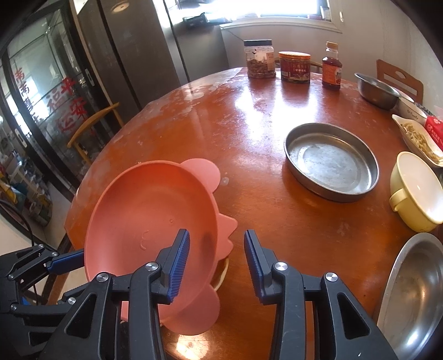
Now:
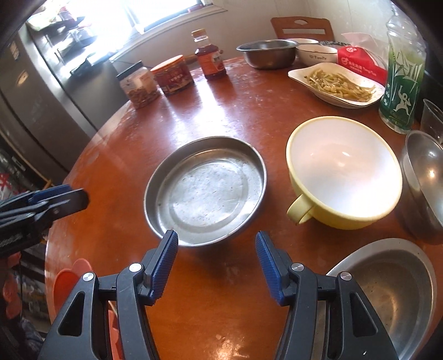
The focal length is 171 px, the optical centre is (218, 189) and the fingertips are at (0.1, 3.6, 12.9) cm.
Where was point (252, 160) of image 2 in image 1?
[366, 160]
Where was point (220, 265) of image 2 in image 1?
[338, 219]
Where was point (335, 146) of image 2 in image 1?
[415, 179]
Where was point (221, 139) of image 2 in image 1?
[348, 135]
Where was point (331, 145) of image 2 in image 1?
[413, 177]
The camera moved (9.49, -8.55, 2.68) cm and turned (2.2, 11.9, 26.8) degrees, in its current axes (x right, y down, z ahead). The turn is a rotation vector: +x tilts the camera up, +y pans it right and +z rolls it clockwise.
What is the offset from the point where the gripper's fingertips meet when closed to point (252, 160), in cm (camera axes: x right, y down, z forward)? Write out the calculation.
In image 1: (366, 160)
Lens distortion: too large to triangulate
Depth by eye ≈ 18.6 cm
Right of the camera = (x − centre x) × depth ÷ focal length = (252 − 218) × 18.6 ÷ 171 = 3.7 cm
Down from the camera = (y − centre y) × depth ÷ focal length = (160 − 189) × 18.6 ÷ 171 = -3.2 cm
Offset = (right, down, depth) − fingertips = (3.7, -3.2, 18.6) − (0.1, 3.6, 12.9) = (3.6, -6.8, 5.7) cm
Between the fingers? no
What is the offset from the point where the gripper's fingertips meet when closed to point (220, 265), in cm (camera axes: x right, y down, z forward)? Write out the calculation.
In image 1: (338, 219)
Lens distortion: too large to triangulate
Depth by eye ≈ 14.5 cm
Right of the camera ≈ 0.2 cm
Down from the camera ≈ 7.0 cm
Offset = (right, down, depth) − fingertips = (0.2, 7.0, 14.5) − (0.1, 3.6, 12.9) = (0.1, 3.4, 1.6) cm
Between the fingers? no
